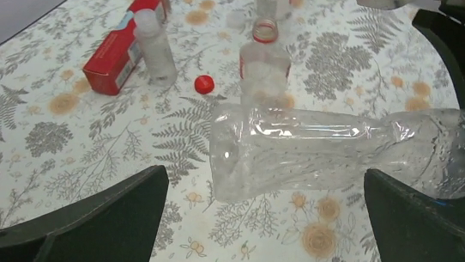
which way do i move the gripper sideways to line up with the small red bottle cap seen at (204, 84)? left
Which one, the red box seen at (113, 62) or the translucent printed bottle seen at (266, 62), is farther from the gripper's fingertips? red box
